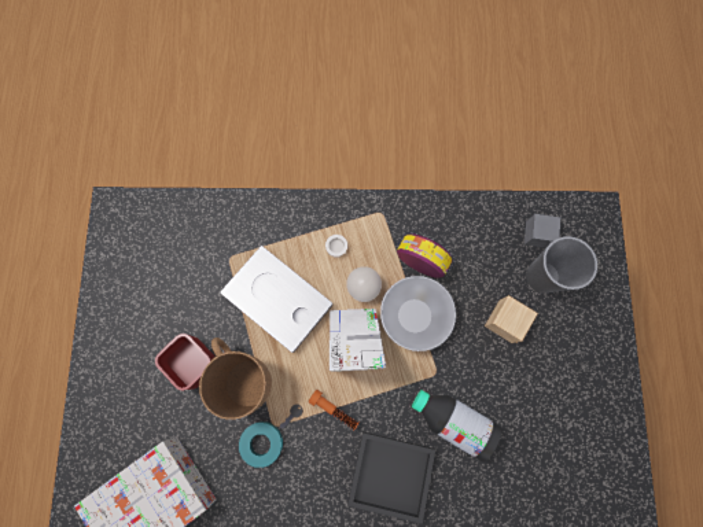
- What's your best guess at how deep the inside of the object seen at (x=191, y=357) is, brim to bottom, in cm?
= 4.5
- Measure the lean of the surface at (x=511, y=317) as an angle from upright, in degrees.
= 90
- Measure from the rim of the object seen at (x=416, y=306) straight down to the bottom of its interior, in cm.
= 4.0
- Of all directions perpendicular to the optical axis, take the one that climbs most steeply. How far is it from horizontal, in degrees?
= 13
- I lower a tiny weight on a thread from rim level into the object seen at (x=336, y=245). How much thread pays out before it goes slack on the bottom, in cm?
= 1.4
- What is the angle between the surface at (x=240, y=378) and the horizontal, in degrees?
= 0
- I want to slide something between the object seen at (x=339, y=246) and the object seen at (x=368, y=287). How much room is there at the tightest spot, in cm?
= 3.6
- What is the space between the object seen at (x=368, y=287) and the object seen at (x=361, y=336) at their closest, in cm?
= 1.8
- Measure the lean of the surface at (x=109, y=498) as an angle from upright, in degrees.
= 90
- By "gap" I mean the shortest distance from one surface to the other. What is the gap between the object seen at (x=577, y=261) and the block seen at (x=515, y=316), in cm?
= 4.1
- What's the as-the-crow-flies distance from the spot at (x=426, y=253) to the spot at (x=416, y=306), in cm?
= 10.8
